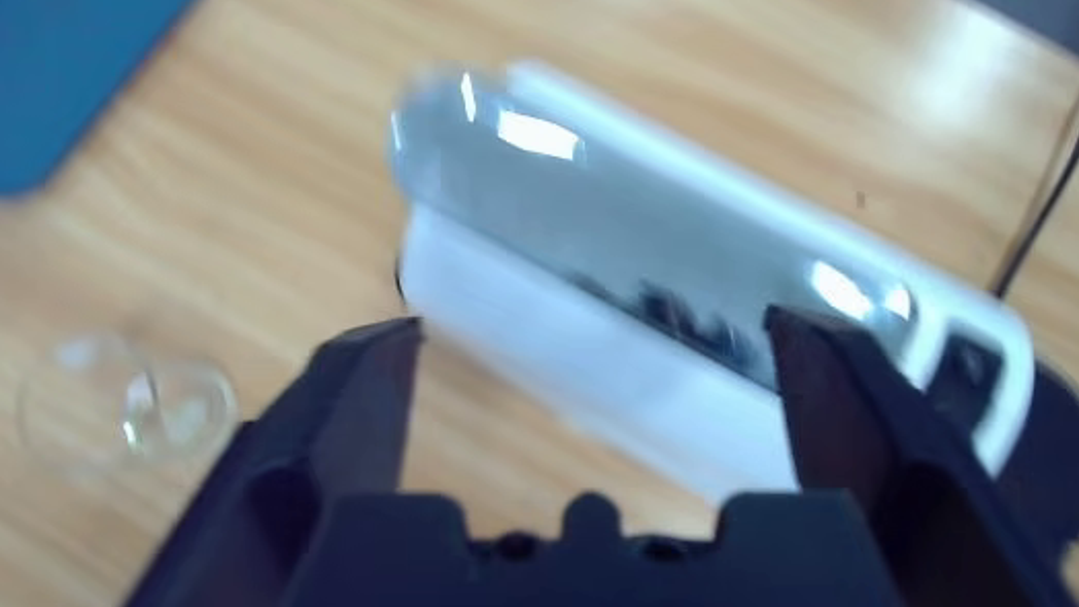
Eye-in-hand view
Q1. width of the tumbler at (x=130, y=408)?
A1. I'd say 8.3 centimetres.

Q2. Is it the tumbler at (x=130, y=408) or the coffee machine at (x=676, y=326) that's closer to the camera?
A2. The coffee machine is in front.

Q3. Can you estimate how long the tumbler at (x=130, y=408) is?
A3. 13.9 centimetres.

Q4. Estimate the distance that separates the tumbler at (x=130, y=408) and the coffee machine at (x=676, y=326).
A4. roughly 37.9 centimetres

